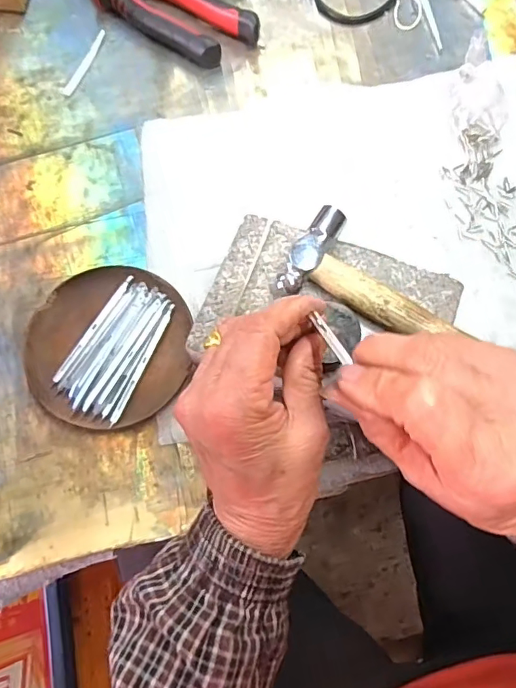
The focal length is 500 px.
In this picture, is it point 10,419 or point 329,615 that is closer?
point 10,419

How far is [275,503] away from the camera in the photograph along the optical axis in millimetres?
228

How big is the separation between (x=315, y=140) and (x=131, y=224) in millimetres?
168

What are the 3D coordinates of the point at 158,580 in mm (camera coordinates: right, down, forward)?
(-48, 115, 249)

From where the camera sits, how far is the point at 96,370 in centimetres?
35.1

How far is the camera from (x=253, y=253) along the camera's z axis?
0.322 metres

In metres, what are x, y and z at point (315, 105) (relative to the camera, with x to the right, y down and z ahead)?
(0.050, -0.203, 0.425)

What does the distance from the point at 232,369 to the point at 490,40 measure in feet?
1.382

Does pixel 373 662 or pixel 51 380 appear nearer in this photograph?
pixel 51 380

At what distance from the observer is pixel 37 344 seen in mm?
357

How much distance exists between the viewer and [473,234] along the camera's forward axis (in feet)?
1.273

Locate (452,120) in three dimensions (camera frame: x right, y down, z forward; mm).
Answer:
(159, -182, 404)

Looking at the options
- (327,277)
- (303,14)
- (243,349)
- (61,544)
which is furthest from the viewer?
(303,14)

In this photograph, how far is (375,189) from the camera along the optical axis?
406mm

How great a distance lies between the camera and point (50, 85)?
43.5 cm

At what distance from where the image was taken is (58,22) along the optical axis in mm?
454

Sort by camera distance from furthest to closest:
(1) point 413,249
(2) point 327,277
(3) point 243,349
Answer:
1. (1) point 413,249
2. (2) point 327,277
3. (3) point 243,349

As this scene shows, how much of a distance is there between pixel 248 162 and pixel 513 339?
25.0 cm

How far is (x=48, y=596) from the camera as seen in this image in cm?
51.6

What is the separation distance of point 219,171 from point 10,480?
0.919 ft

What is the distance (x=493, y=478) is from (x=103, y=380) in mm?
258

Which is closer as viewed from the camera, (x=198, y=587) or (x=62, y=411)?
(x=198, y=587)

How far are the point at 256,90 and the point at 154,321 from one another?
22.6 cm
